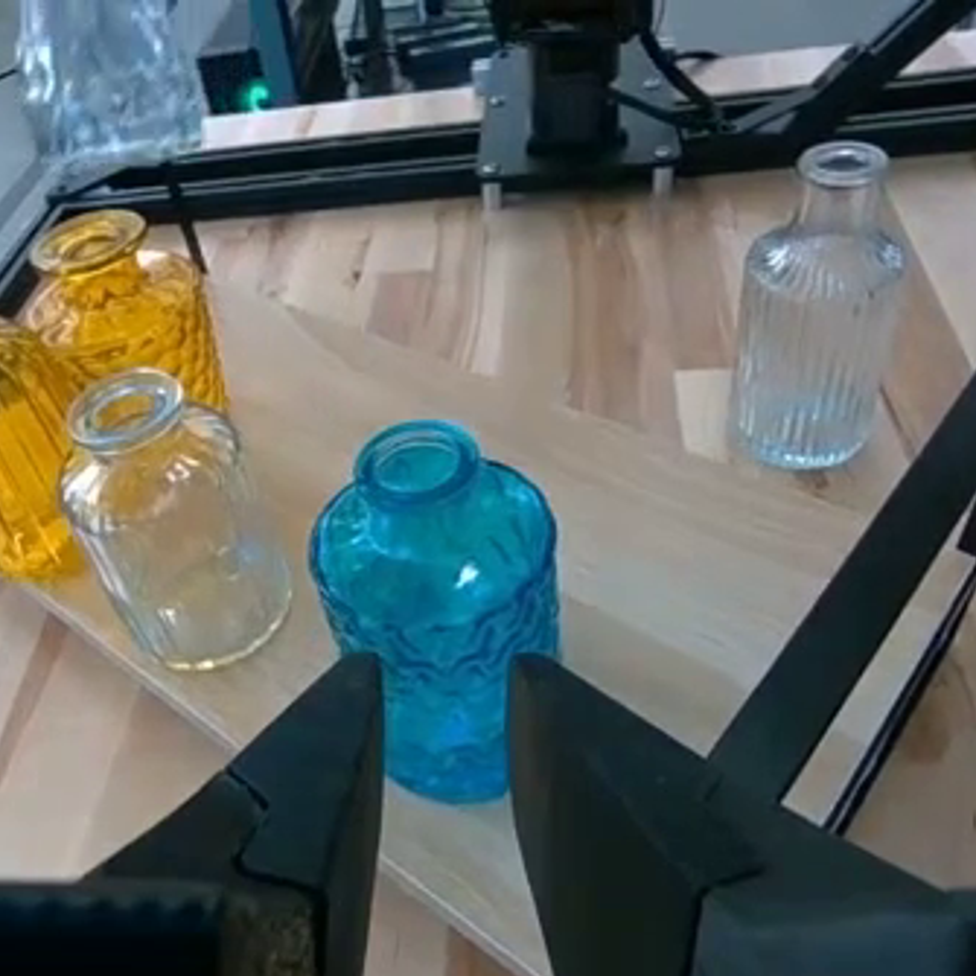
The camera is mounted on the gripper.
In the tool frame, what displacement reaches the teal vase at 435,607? 5 millimetres to the right, 37 millimetres down and 107 millimetres forward
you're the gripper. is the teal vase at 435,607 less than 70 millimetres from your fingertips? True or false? false
